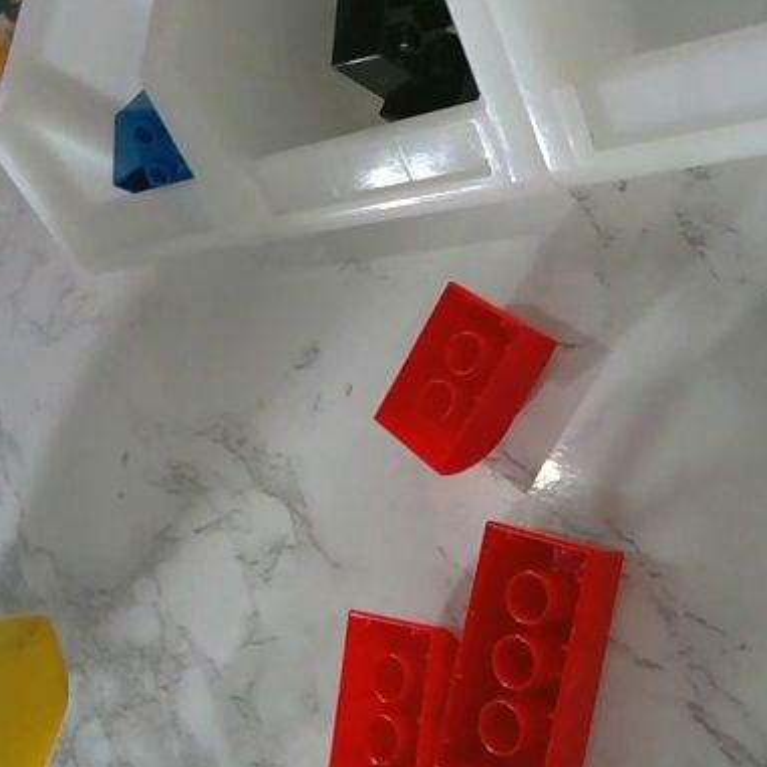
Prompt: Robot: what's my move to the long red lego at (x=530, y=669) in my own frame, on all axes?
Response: Roughly 0.019 m to the right, 0.080 m down and 0.076 m forward.

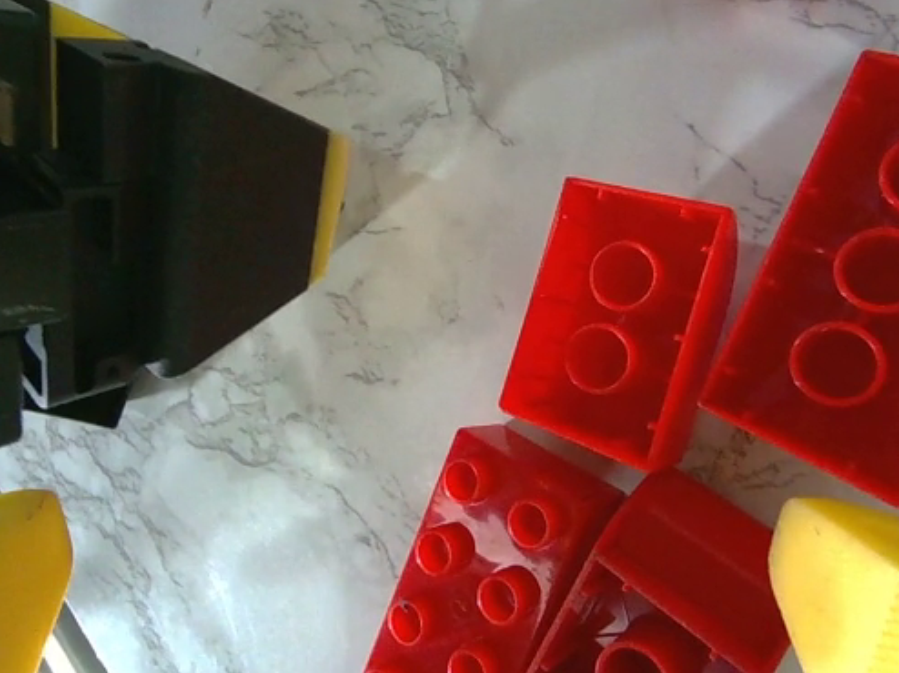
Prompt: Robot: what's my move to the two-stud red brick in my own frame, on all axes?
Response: Roughly 0.036 m to the right, 0.005 m up and 0.046 m forward.

